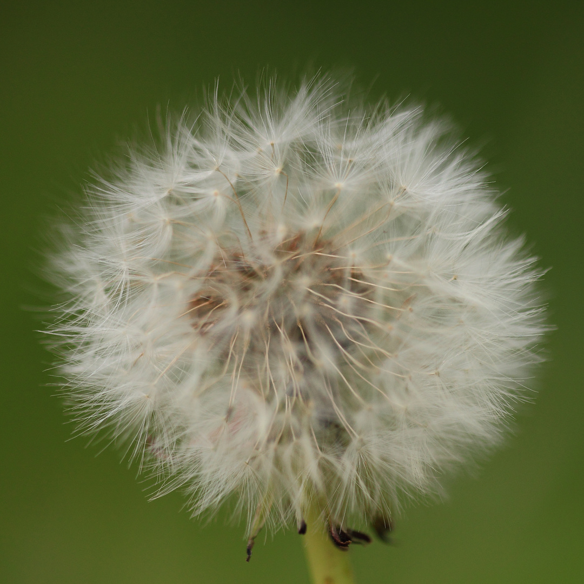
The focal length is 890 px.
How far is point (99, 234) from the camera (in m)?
0.086
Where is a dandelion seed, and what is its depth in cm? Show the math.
Position in the image: (298, 311)
Edges: (57, 279), (540, 329)
Apparent span = sqrt((540 - 57)**2 + (329 - 279)**2) = 486 px
Real span ~ 4.4 cm
Distance = focal length * real span / apparent span = 890 * 4.4 / 486 = 8.1 cm
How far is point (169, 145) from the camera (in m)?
0.085
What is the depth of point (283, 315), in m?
0.077
